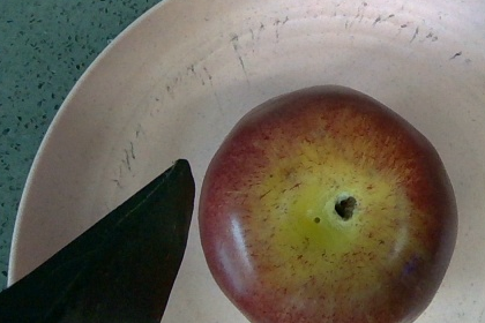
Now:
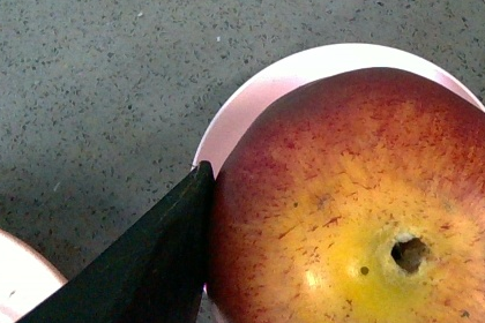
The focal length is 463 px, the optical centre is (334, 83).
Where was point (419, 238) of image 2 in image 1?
moved
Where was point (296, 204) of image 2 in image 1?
moved
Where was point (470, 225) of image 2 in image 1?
moved
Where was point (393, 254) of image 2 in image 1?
moved
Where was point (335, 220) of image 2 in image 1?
moved
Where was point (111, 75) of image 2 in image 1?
out of view
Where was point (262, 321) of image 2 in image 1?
moved
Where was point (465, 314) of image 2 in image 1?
moved
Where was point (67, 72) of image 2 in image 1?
out of view
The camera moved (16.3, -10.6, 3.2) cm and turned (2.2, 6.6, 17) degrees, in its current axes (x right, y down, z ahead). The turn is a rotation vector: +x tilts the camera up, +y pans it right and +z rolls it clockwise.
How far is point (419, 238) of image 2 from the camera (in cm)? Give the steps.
In image 1: it moved, so can't triangulate
Depth by eye ~ 7.6 cm
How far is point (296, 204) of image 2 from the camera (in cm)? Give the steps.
In image 1: it moved, so can't triangulate
Depth by eye ~ 7.8 cm
